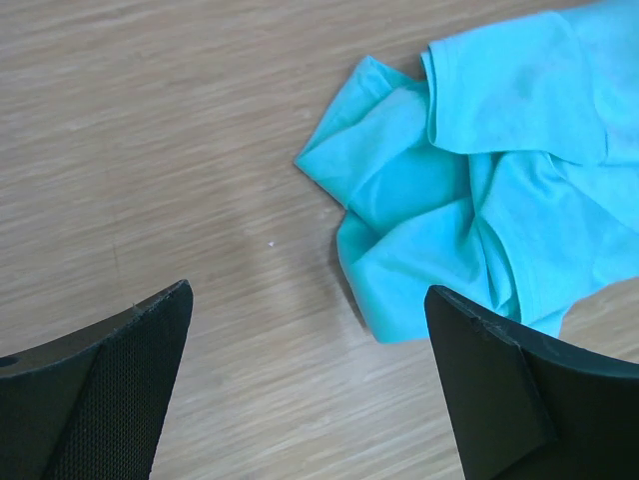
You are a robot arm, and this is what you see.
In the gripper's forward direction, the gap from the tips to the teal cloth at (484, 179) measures 0.114 meters.
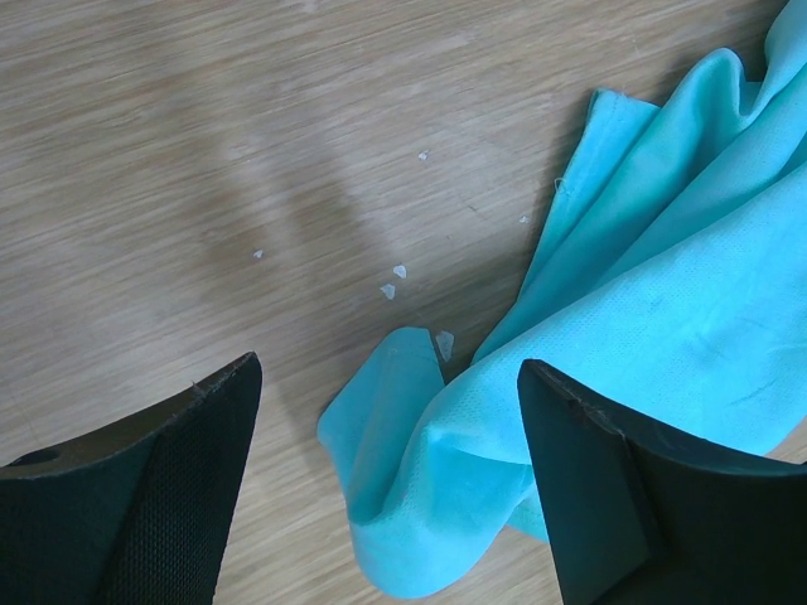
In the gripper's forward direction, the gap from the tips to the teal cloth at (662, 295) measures 0.047 meters.
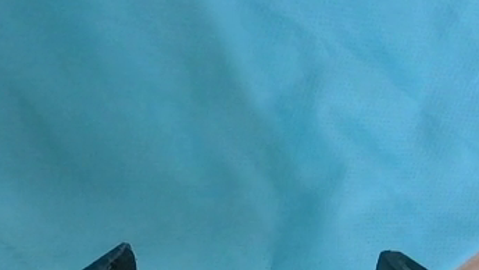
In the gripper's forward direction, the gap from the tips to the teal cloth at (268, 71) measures 0.060 meters.
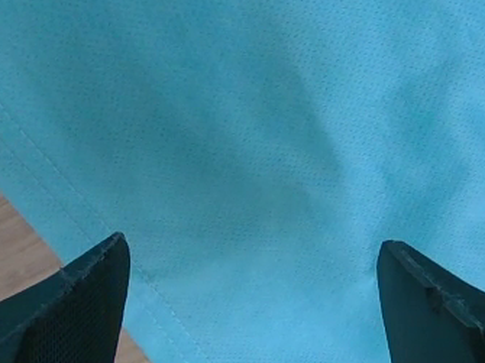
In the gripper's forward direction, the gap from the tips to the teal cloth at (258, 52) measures 0.045 meters.
